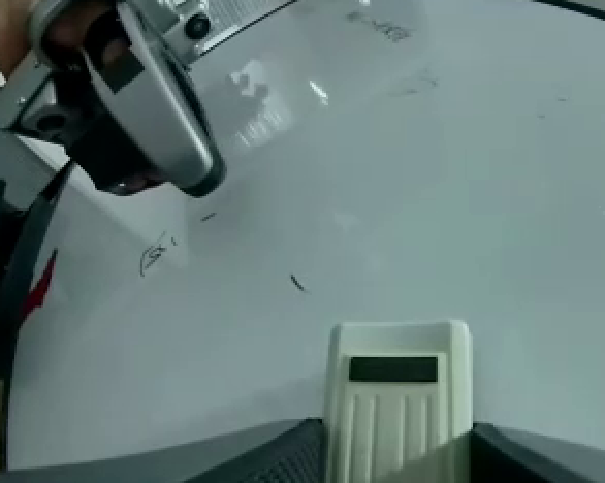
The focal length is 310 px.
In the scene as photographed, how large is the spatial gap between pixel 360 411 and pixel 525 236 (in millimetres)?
123

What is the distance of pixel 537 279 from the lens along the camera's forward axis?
4.72 inches

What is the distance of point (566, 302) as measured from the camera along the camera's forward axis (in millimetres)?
107

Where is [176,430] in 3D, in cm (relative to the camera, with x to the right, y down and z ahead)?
(-8.7, 11.5, 18.3)

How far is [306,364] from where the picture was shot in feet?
0.530

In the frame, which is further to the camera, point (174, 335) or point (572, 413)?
point (174, 335)

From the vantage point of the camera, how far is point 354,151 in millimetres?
242

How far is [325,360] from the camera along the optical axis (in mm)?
157

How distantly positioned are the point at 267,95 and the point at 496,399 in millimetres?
405

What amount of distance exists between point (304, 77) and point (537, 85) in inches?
10.70

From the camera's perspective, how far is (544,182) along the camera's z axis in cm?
14.5

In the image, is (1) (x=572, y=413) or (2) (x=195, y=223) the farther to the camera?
(2) (x=195, y=223)

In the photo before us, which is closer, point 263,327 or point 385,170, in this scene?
point 263,327

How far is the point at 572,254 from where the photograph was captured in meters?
0.116

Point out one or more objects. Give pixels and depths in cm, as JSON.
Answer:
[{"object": "eraser", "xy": [399, 391], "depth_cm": 9.3}]

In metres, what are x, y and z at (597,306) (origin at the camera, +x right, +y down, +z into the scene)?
(0.131, 0.028, 0.097)

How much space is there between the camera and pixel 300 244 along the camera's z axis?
213 millimetres

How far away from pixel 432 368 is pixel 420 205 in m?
0.115
